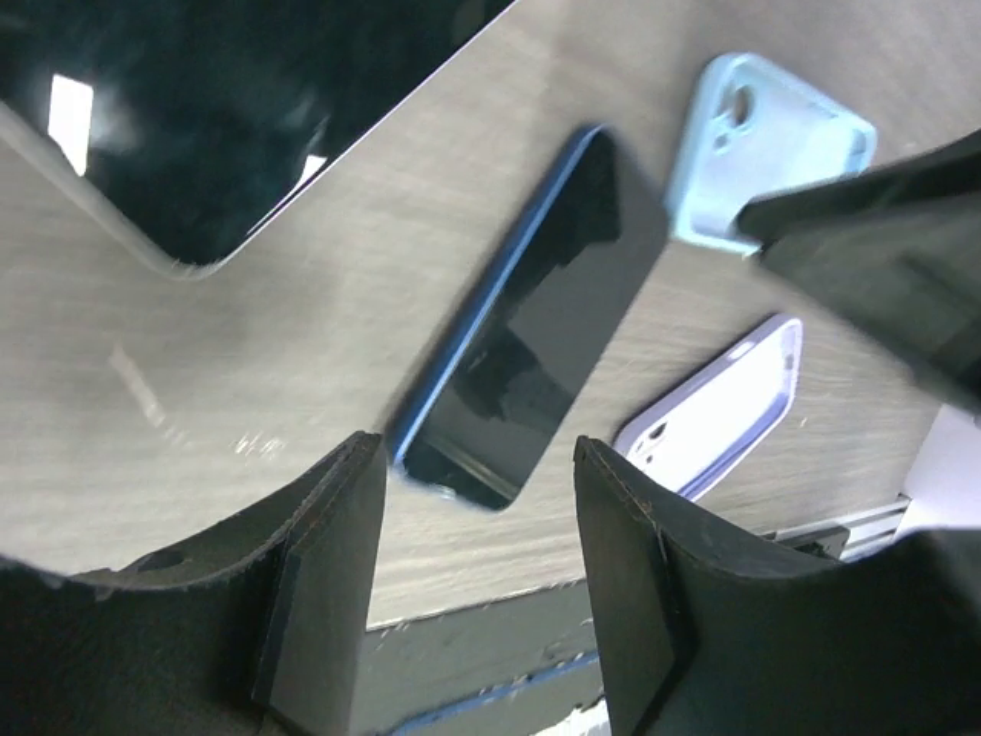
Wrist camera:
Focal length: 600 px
Prompt: To approach the light blue case at (764, 134), should a gripper at the image's centre head left or right in the picture?
Response: right

Prompt: To back away from the light blue case at (764, 134), should the gripper move toward the left or right side of the image?
Response: left

